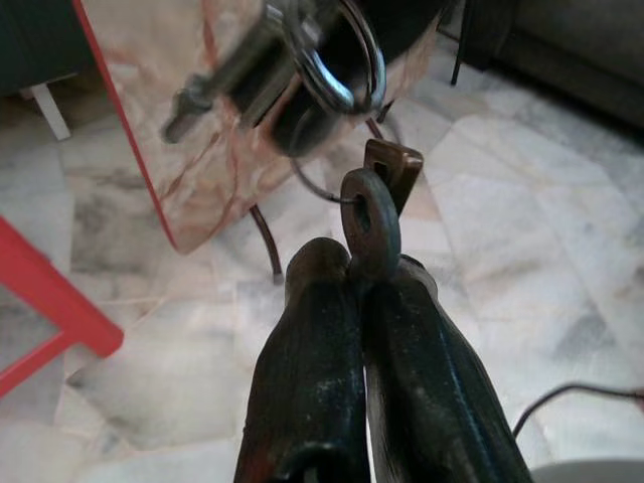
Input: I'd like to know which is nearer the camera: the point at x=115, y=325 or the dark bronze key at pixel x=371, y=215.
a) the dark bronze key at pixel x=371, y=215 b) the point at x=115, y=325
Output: a
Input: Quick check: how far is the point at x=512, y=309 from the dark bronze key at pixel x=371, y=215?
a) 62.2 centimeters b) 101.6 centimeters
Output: b
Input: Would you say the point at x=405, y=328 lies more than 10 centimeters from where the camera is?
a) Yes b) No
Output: b
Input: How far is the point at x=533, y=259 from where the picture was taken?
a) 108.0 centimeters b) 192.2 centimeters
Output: a
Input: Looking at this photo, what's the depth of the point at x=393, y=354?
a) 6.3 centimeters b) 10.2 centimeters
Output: a
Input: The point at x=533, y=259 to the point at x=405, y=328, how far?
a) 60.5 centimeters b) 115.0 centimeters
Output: b
